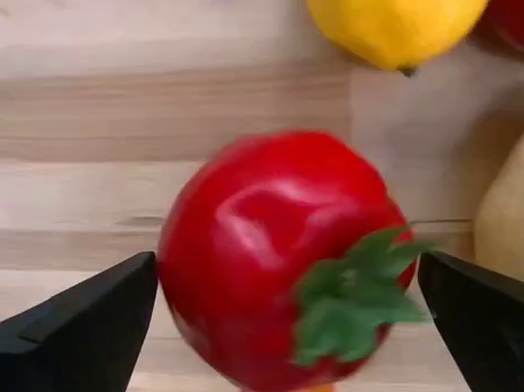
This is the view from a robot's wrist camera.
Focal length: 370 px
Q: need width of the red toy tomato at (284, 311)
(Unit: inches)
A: Approx. 2.7 in.
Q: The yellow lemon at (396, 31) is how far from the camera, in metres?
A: Approx. 0.096 m.
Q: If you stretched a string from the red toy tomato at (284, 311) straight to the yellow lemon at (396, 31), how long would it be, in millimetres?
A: Approx. 78 mm.
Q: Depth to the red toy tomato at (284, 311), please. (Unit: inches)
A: Approx. 3.6 in.
